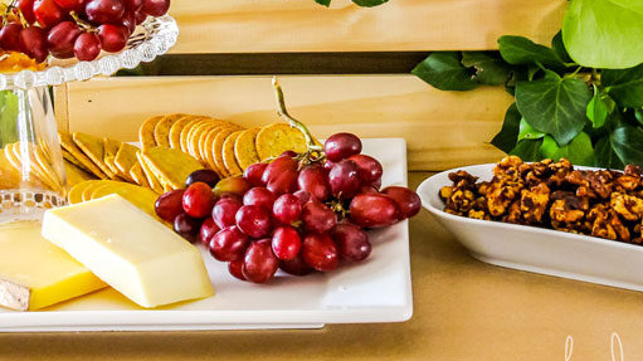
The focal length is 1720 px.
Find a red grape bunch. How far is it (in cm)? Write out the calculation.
Position in the image: (290, 210)
Endpoints: (161, 218), (418, 198)
Span in pixels = √((418 - 161)² + (218 - 198)²) = 258 px
Physical span ≈ 16.0 cm
Distance from the camera = focal length · physical span / span in pixels = 1720 · 16.0 / 258 = 106.7 cm
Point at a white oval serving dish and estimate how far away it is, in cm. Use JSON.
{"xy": [624, 254], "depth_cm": 104.0}
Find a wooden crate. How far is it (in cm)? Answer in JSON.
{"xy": [413, 13], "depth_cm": 121.5}
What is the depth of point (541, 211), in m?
1.07
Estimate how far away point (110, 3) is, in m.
1.07
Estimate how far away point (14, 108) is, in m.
1.17
